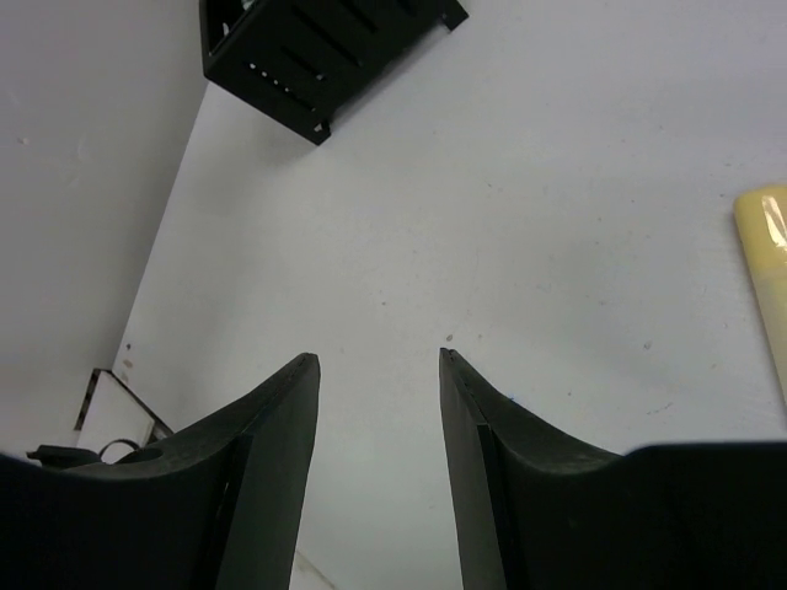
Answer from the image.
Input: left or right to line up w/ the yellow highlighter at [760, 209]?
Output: Right, judging by the image.
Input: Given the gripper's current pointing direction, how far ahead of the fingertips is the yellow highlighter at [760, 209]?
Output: About 99 millimetres along the axis.
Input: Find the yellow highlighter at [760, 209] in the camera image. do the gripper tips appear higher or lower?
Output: In the camera image, the gripper tips appear lower than the yellow highlighter at [760, 209].
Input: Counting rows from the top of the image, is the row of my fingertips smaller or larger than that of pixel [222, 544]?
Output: The row number is smaller for the fingertips.
